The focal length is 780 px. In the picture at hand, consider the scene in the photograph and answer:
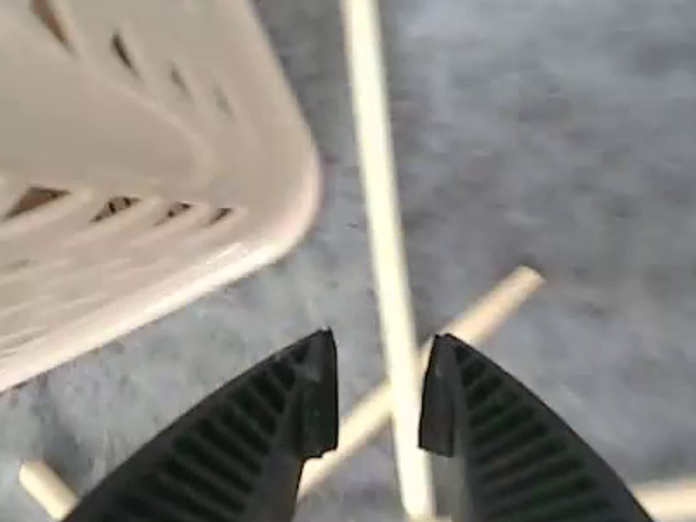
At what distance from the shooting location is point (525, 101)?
0.154m

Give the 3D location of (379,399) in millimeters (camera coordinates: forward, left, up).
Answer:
(161, -6, -28)

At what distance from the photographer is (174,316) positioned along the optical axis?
177 millimetres

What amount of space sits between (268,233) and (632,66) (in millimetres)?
80

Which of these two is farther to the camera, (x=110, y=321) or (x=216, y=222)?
(x=110, y=321)

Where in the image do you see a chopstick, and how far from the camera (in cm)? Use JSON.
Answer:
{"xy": [367, 115], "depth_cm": 16.5}

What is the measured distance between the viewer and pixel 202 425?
10.4cm

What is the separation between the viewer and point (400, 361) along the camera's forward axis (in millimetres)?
156

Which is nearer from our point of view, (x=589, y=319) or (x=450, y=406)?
(x=450, y=406)

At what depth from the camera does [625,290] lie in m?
0.147

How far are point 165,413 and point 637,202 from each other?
11.0cm

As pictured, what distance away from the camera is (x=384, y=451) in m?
0.162

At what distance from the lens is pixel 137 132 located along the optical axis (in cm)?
10.5

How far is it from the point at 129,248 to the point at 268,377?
0.035 m

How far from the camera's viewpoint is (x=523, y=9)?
154 mm

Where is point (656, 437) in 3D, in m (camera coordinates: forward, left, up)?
(0.145, -0.058, -0.033)

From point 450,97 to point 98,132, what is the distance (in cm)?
8.3

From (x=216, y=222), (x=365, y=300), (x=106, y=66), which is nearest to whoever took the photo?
(x=106, y=66)
